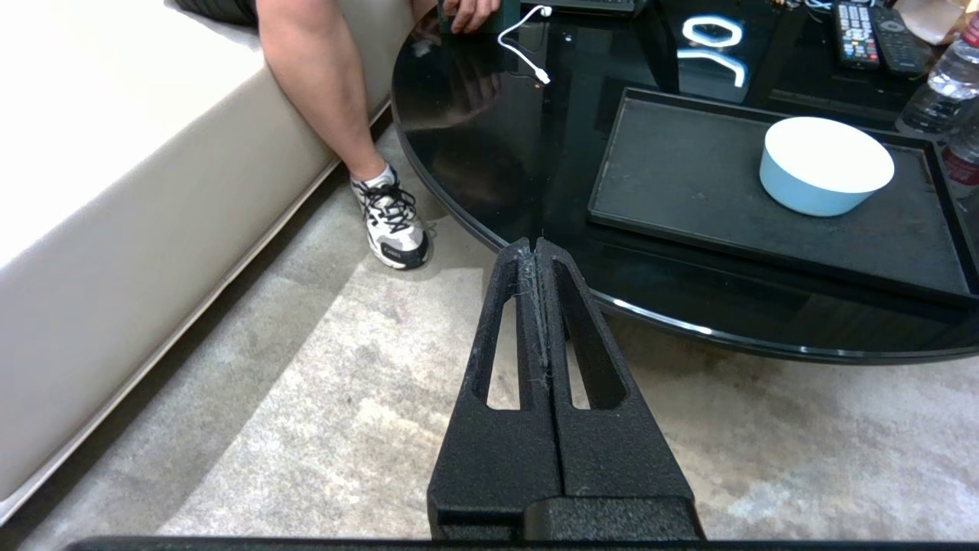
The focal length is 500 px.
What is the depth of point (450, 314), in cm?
98.4
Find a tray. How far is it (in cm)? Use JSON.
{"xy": [678, 192], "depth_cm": 53.3}
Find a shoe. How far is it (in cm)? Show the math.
Location: (395, 228)
Opposite edges: (377, 177), (408, 269)
Span in pixels = √((408 − 377)² + (269 − 177)²) = 97 px
Physical span ≈ 19.5 cm
Distance from the camera = focal length × physical span ÷ span in pixels = 500 × 19.5 ÷ 97 = 100.5 cm
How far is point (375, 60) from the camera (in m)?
1.09
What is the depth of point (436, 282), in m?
1.03
